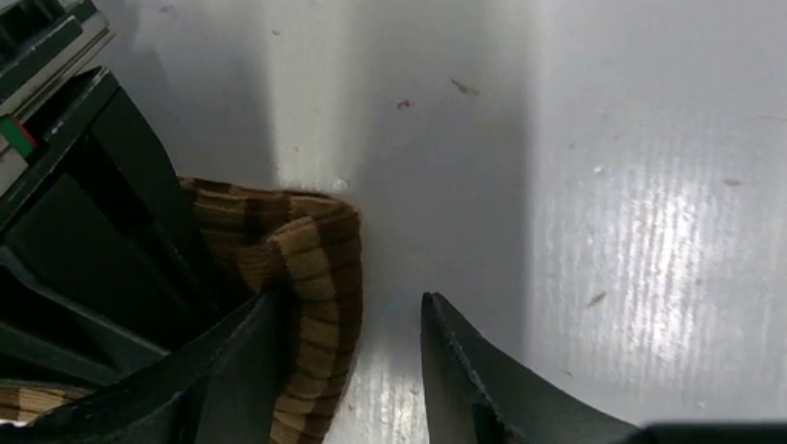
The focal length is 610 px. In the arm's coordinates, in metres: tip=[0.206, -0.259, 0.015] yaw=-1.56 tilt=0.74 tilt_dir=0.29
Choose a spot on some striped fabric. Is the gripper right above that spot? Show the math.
Striped fabric: at (272, 239)
Where the gripper would land: (348, 303)
Error right in the picture ≈ -0.017 m
Error up in the picture ≈ 0.016 m
Picture right, in the arm's axes = (cos(yaw), sin(yaw)) = (cos(-1.56), sin(-1.56)) = (0.011, -1.000)
Picture up, in the arm's axes = (-sin(yaw), cos(yaw)) = (1.000, 0.011)
Move = error right · picture right + error up · picture up = -0.017 · (0.011, -1.000) + 0.016 · (1.000, 0.011) = (0.016, 0.017) m
Goal = tip + move = (0.206, -0.259) + (0.016, 0.017) = (0.222, -0.242) m
Length of the move = √(0.016² + 0.017²) = 0.023 m
Lined up (within 0.02 m)? 0.023 ≥ 0.02, so no
